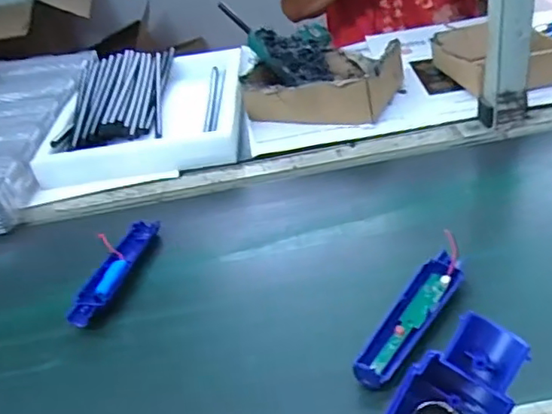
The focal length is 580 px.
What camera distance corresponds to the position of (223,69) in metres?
1.04

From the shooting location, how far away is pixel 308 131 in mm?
865

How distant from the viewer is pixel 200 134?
842 mm

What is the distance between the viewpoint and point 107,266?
0.66 m

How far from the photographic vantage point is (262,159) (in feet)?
2.71

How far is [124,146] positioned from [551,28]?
0.75 m

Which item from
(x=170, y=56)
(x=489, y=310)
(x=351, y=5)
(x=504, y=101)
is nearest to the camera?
(x=489, y=310)

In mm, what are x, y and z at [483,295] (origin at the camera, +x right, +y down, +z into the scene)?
(250, 106, 702)

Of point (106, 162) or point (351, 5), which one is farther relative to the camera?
point (351, 5)

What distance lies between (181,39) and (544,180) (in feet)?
6.46

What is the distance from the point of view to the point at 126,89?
0.96 meters

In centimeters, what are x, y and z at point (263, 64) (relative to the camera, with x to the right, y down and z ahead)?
(-2.0, -22.7, 93.0)

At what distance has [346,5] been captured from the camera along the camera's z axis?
129.0 centimetres

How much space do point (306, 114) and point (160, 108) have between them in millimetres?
237

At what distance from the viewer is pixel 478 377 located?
0.735 feet

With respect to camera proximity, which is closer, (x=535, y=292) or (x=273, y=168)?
(x=535, y=292)

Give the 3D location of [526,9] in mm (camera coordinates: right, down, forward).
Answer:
(294, -232, 686)

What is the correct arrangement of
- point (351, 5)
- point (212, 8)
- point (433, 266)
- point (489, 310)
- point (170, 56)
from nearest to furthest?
1. point (433, 266)
2. point (489, 310)
3. point (170, 56)
4. point (351, 5)
5. point (212, 8)

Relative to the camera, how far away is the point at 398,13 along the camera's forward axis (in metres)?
1.20

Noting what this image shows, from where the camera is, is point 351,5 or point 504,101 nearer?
point 504,101

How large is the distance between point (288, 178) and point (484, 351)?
1.877 ft

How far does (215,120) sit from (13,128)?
1.243ft

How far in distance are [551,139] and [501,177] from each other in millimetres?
89
